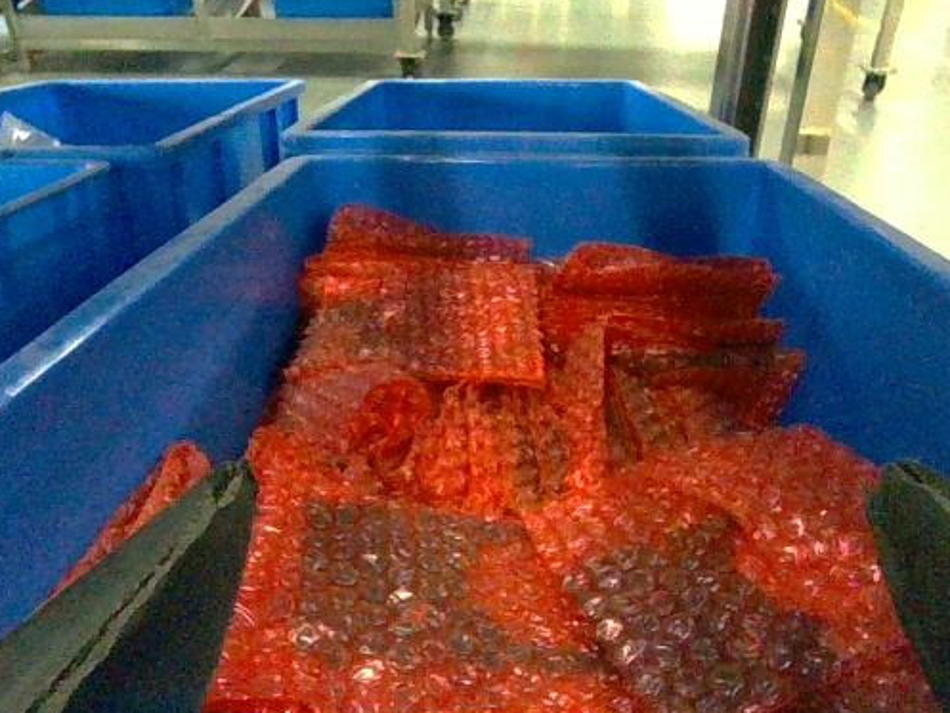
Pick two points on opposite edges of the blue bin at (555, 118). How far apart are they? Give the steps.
Real size ≈ 35.7 cm
Edges: (310, 118), (712, 118)
Apparent size = 712 - 310 = 402 px
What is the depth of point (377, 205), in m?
0.555
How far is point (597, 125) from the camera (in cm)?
100.0
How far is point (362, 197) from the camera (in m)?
0.552
